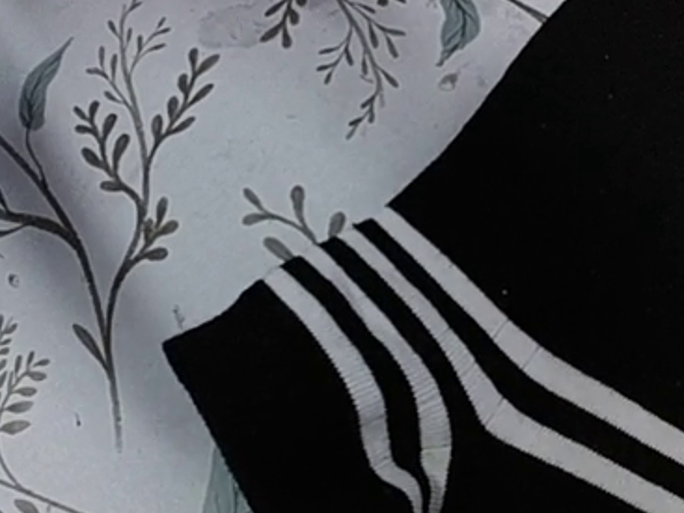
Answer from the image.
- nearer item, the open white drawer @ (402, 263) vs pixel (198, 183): No open white drawer in view
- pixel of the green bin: Not in the image
- distance camera to pixel (263, 506): 9.6 cm
